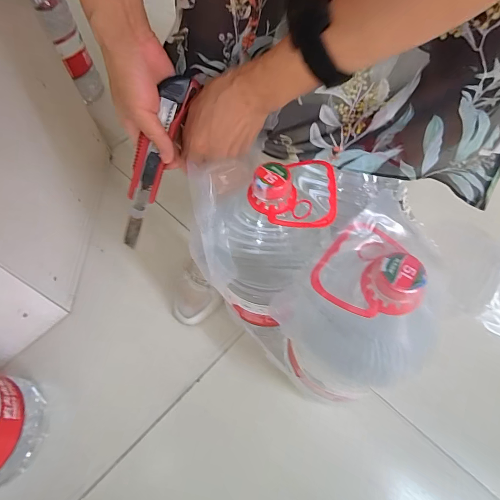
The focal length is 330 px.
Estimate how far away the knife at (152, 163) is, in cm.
37.7
